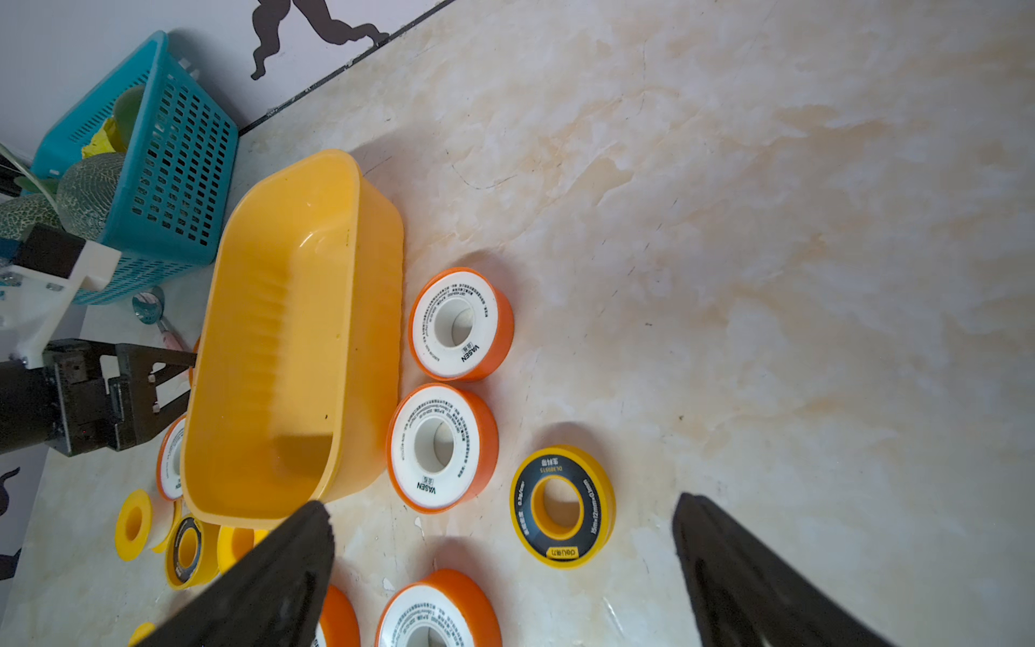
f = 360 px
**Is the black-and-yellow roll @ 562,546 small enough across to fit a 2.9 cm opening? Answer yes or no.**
No.

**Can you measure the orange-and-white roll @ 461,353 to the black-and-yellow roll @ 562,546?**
11.7 cm.

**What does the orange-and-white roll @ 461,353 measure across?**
7.7 cm.

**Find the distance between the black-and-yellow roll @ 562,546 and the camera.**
19.1 cm.

